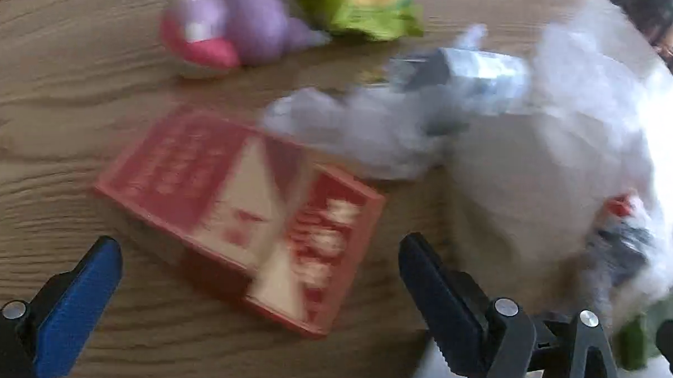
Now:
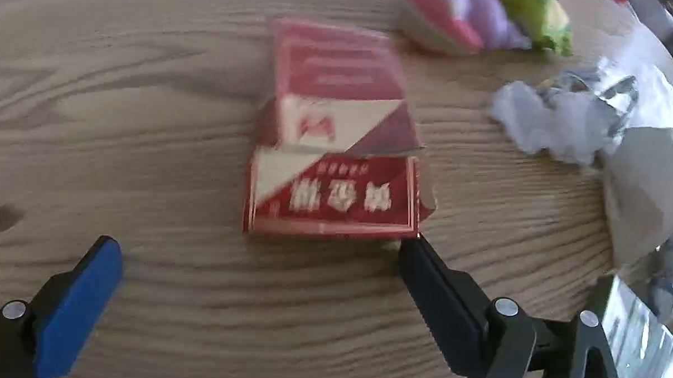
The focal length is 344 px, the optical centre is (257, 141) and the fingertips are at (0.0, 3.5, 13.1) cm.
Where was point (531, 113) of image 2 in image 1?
[313, 124]
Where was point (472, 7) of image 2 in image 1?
[229, 20]
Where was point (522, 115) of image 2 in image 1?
[303, 129]
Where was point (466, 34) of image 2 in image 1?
[215, 54]
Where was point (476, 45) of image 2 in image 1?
[232, 62]
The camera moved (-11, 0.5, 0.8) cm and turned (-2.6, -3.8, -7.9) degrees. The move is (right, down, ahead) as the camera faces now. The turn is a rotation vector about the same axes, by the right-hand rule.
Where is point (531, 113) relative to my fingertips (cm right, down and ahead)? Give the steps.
In image 1: (313, 124)
Lens distortion: too large to triangulate
Depth ≈ 14.0 cm
Right of the camera ≈ 14.6 cm
Down from the camera ≈ -1.5 cm
Offset = (right, down, depth) - fingertips = (14.6, -1.5, 14.0) - (0.0, 3.5, 13.1) = (14.6, -5.0, 0.9) cm
Would the fingertips close on that exact spot? no
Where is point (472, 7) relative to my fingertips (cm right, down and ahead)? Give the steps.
In image 1: (229, 20)
Lens distortion: too large to triangulate
Depth ≈ 14.8 cm
Right of the camera ≈ 11.6 cm
Down from the camera ≈ -7.2 cm
Offset = (right, down, depth) - fingertips = (11.6, -7.2, 14.8) - (0.0, 3.5, 13.1) = (11.6, -10.7, 1.7) cm
Would the fingertips close on that exact spot? no
